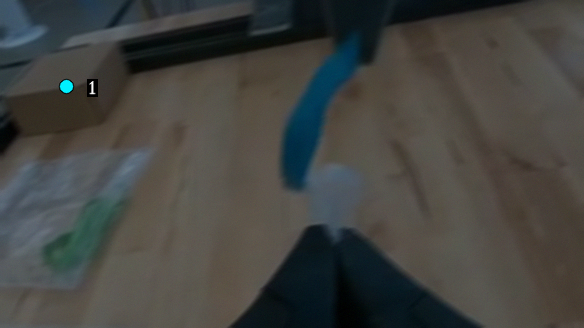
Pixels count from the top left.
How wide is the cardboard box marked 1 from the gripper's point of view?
146 mm wide.
